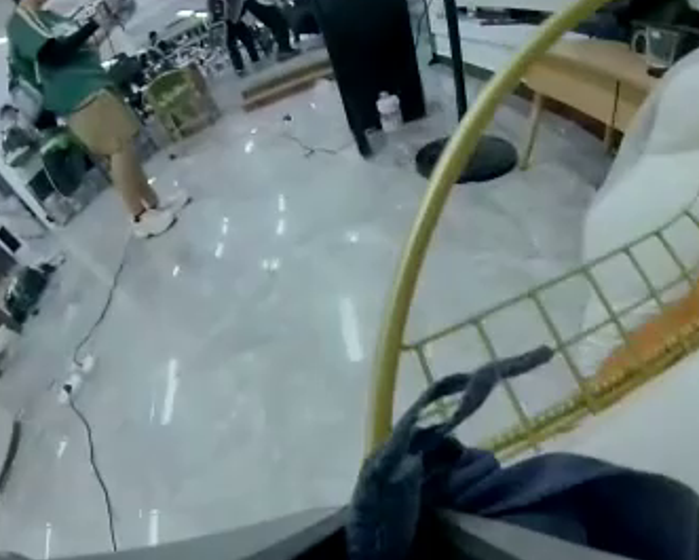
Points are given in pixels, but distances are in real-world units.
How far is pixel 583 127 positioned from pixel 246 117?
2845mm

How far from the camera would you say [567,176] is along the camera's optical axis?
1.02 meters

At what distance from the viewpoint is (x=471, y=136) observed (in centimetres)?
16.1

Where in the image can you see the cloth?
[446,474]

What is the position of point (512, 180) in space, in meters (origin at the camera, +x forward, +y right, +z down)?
(1.069, 0.571, -0.379)

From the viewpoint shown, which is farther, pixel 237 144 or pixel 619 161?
pixel 237 144

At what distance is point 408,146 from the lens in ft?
4.84

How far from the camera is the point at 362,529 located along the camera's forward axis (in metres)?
0.07

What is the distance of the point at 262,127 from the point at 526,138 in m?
2.09

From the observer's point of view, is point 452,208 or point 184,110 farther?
point 184,110

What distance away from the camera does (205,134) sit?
124.00 inches

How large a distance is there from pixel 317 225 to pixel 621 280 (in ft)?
3.27

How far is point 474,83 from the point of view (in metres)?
1.98

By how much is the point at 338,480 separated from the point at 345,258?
25.79 inches

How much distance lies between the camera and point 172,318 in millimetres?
1108

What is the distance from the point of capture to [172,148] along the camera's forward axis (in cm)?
332.7

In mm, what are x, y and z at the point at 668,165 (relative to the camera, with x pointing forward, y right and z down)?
(297, 400, -175)

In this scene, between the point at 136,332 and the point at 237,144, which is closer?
the point at 136,332
